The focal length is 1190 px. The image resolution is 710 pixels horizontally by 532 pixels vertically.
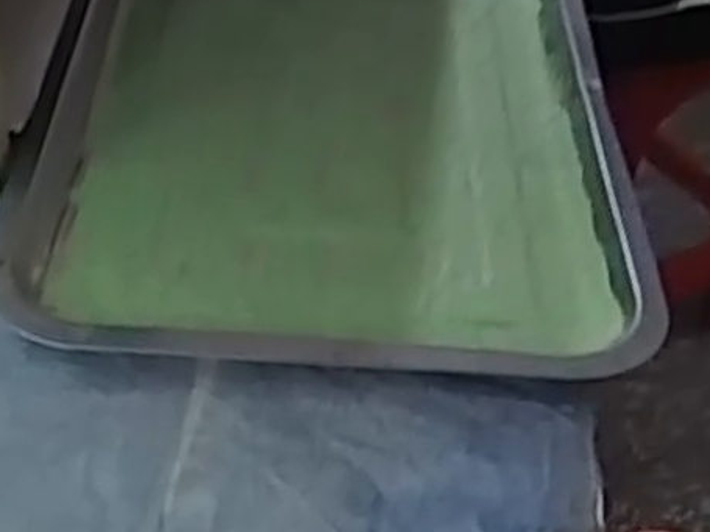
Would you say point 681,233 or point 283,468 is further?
point 681,233

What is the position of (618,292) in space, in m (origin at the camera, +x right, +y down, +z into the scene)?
(0.102, 0.010, 0.470)

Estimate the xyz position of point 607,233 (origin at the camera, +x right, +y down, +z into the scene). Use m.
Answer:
(0.103, -0.013, 0.498)

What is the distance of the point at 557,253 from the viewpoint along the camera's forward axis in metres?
0.497

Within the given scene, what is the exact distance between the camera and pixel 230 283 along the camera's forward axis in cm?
48.1

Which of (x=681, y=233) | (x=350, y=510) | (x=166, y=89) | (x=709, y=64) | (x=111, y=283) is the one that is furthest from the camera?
(x=681, y=233)

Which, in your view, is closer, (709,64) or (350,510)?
(350,510)

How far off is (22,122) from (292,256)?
130 mm

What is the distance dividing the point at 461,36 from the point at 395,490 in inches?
11.39

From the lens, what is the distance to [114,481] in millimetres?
401

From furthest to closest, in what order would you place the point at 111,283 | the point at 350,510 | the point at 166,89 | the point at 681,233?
the point at 681,233 → the point at 166,89 → the point at 111,283 → the point at 350,510

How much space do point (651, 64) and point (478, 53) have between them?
45.5cm

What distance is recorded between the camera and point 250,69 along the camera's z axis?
57.1 cm

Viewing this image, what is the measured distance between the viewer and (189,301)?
1.550 feet

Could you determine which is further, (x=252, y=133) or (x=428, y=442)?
(x=252, y=133)

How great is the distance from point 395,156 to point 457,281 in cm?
7.9

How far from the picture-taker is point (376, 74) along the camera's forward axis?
580 mm

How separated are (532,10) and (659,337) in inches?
9.78

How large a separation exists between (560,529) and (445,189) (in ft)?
0.578

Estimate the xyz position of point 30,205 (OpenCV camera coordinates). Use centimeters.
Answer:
(-13.3, -2.5, 48.0)

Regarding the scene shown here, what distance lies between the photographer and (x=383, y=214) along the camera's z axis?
0.513 metres

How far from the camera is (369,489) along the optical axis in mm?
404

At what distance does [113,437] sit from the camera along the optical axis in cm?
41.5
